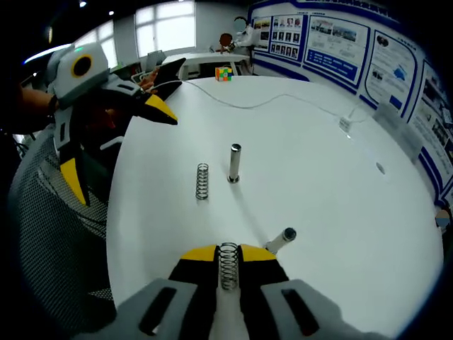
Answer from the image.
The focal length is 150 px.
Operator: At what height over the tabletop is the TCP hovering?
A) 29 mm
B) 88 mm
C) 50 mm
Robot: A) 29 mm
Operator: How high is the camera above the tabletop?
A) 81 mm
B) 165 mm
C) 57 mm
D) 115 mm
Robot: B) 165 mm
